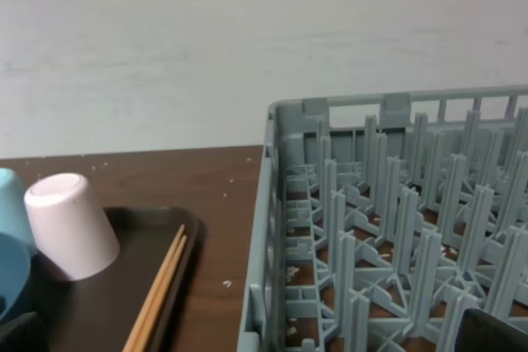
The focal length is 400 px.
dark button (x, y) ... Not in frame.
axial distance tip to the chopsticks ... 17.1 centimeters.
